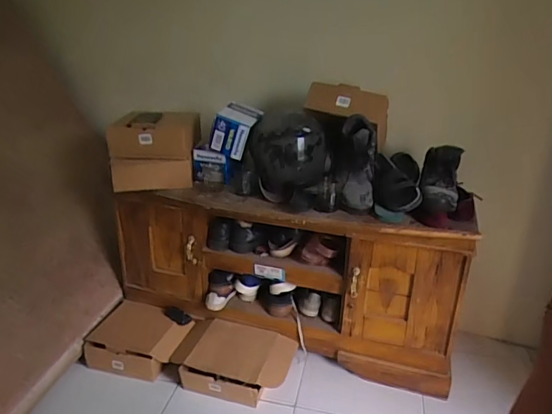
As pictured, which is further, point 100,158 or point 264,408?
point 100,158

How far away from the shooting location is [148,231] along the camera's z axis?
1.52 metres

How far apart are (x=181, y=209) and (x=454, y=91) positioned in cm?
83.8

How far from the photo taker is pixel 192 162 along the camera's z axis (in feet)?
4.61

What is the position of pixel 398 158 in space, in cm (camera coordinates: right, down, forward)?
(38.6, -15.4, 142.8)

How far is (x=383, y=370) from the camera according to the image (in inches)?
56.76

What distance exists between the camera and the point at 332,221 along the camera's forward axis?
4.212 ft

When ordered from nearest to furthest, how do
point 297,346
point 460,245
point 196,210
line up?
point 460,245 → point 196,210 → point 297,346

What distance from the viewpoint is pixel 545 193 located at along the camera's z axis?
1265mm

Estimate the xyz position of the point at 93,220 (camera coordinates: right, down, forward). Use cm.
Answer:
(-66.9, 4.8, 165.2)

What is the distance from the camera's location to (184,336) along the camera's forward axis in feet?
4.88

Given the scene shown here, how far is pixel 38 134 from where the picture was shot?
56.78 inches

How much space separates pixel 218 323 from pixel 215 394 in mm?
236

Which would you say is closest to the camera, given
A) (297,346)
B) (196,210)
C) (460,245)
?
(460,245)

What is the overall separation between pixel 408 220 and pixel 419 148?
260mm

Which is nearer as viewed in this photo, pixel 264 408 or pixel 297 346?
pixel 264 408

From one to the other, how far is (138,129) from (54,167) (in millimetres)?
391

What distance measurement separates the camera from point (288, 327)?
152.9 centimetres

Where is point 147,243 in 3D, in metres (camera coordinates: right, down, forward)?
(-0.443, 0.127, 1.550)

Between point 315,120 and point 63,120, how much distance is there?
0.82 m

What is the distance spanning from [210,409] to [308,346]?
36.7cm

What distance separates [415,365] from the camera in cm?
141.1
